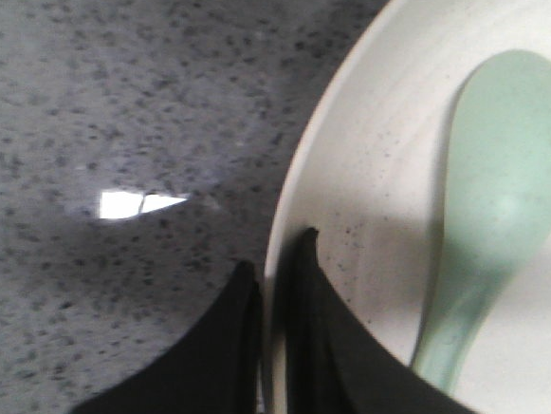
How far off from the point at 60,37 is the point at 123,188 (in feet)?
0.146

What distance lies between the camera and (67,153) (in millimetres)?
134

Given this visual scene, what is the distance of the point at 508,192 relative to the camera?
128 millimetres

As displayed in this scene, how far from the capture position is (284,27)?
13.0cm

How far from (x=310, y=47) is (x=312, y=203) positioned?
0.153ft

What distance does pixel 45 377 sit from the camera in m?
0.145

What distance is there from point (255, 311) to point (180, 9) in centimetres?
8.6

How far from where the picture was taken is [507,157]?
127mm

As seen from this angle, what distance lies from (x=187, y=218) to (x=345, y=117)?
5.6cm

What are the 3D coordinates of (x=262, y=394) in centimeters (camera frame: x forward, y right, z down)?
(10.7, -0.3, 4.2)

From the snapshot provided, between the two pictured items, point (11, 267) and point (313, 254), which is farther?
point (11, 267)

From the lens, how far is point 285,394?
0.102 meters

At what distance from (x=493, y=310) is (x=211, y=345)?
0.316ft

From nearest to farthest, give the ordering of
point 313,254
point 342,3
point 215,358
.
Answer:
point 215,358 < point 313,254 < point 342,3

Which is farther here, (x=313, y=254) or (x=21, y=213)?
(x=21, y=213)

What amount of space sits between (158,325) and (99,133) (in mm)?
60

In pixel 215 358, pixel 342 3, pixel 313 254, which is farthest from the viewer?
pixel 342 3

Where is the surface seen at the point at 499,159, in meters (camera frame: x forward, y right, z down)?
(0.127, 0.061, -0.013)

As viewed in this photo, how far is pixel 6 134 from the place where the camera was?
0.435ft

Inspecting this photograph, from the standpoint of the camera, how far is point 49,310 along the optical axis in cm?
14.2

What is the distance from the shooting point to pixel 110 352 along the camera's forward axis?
0.144m

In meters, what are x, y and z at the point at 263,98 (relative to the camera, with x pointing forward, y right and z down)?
(0.133, -0.004, -0.031)

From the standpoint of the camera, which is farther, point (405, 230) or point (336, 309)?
point (405, 230)
